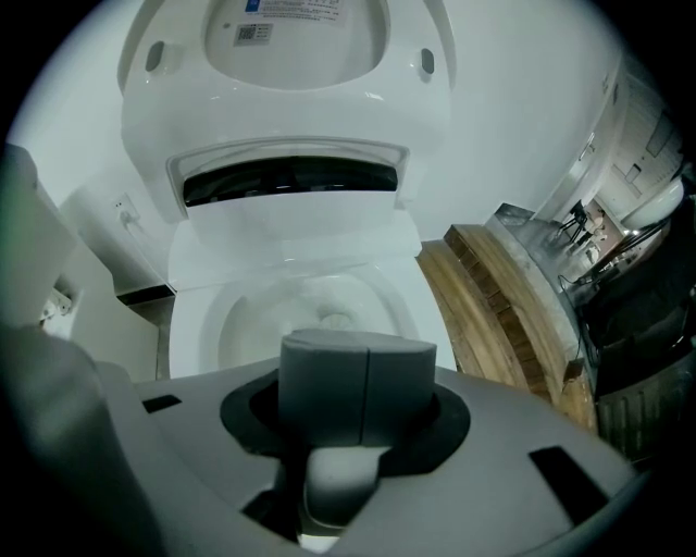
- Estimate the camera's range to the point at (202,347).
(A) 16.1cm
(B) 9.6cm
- A
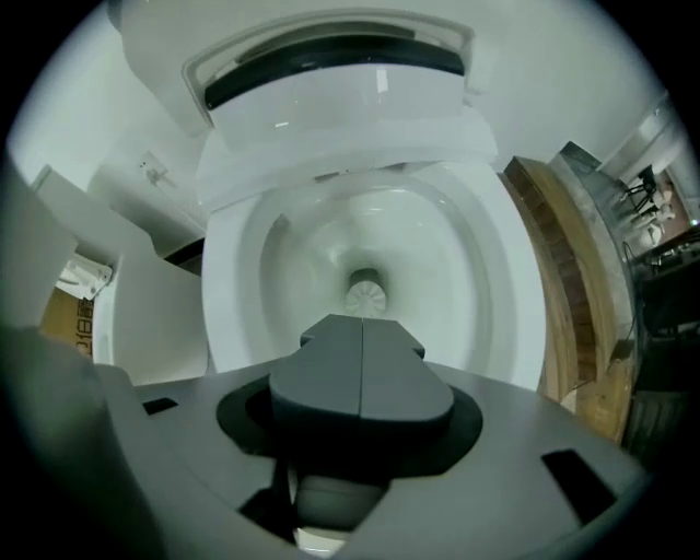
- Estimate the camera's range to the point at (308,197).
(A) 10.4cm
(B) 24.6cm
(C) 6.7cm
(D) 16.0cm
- B
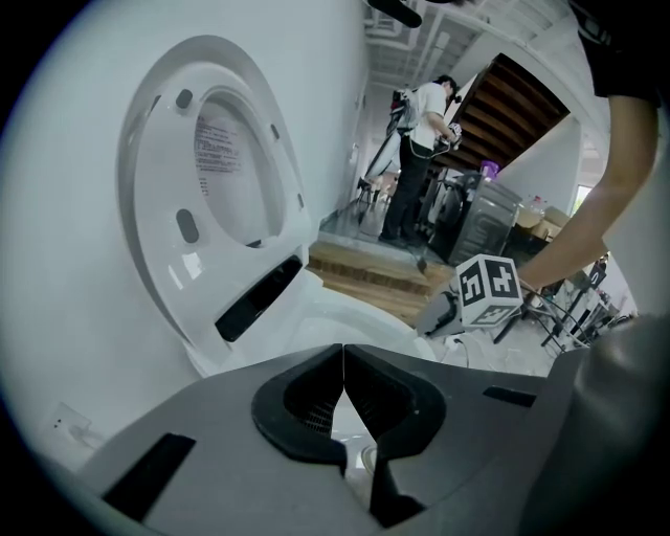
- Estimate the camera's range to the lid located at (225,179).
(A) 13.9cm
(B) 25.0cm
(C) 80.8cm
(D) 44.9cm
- B
